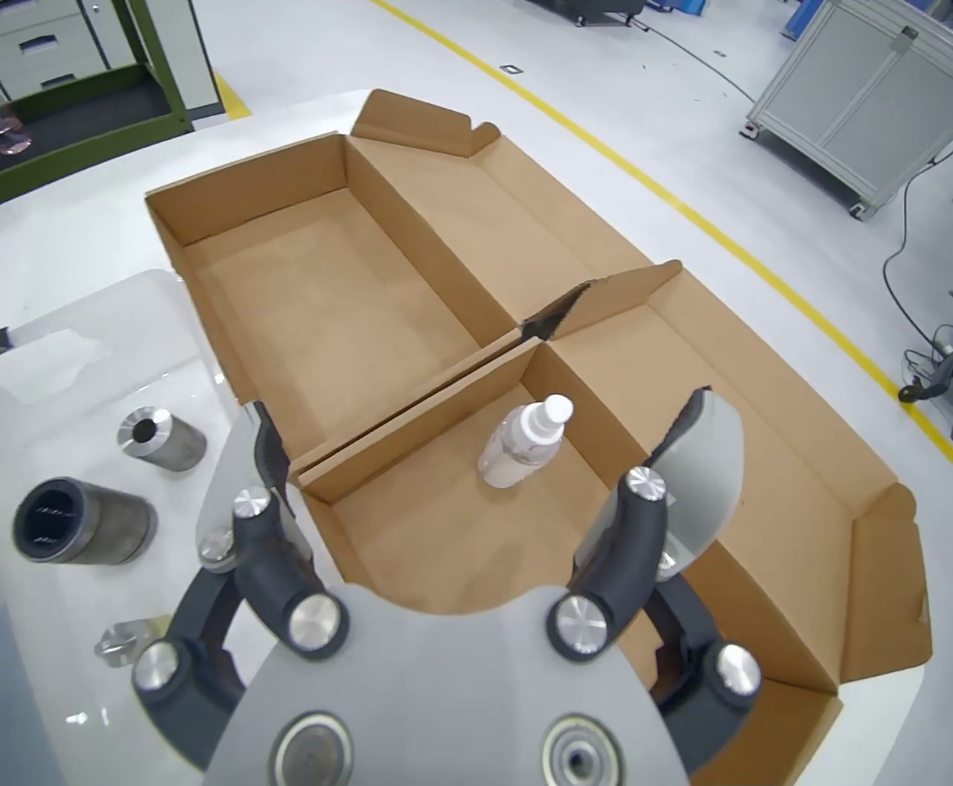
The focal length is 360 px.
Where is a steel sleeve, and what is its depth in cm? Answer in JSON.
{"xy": [161, 438], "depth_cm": 24.6}
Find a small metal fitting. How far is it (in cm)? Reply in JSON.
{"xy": [123, 639], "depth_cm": 19.4}
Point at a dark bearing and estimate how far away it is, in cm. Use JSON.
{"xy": [83, 519], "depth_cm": 20.1}
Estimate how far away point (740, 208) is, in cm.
168.9
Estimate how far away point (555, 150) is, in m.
1.658
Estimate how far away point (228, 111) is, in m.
1.559
